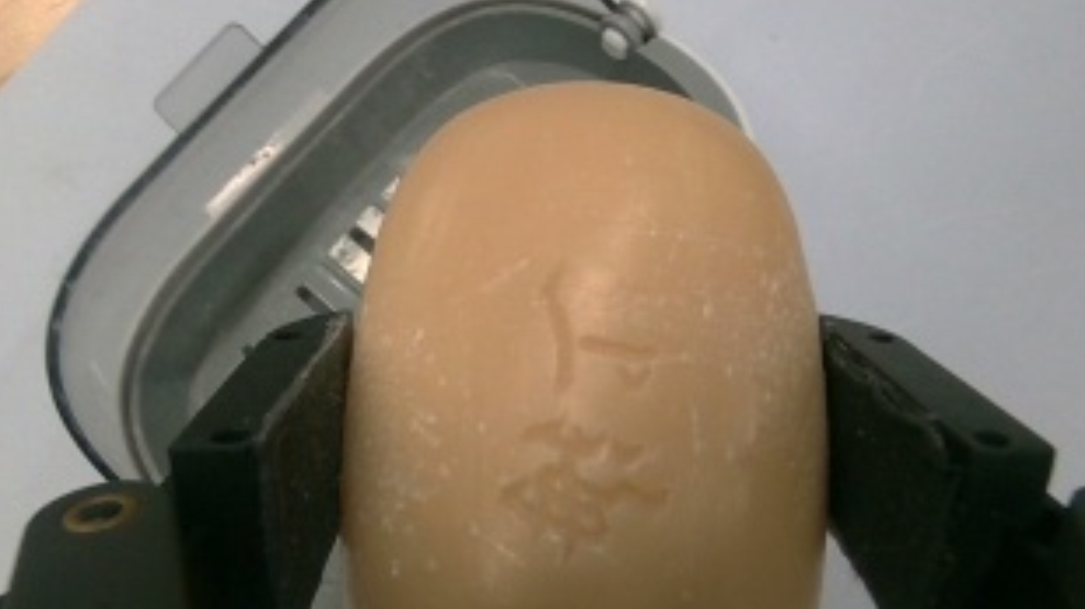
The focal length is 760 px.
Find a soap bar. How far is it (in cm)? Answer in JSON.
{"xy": [586, 428], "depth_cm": 7.4}
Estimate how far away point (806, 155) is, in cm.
18.3
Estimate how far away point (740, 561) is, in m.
0.077
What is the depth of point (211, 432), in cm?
7.2
